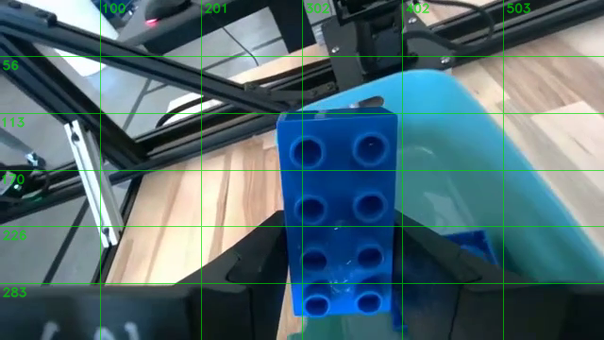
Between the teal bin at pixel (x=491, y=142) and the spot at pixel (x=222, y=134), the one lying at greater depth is the spot at pixel (x=222, y=134).
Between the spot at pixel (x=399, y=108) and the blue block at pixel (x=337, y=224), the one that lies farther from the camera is the spot at pixel (x=399, y=108).
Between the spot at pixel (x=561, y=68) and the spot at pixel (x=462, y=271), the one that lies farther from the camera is the spot at pixel (x=561, y=68).
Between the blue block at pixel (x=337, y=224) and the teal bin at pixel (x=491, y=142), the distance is 5.7in.
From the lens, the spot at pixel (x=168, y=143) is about 17.4in away.
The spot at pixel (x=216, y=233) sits 12.6in from the camera.
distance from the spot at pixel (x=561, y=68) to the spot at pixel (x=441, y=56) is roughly 4.4in
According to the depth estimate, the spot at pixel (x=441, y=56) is 12.9in from the camera.
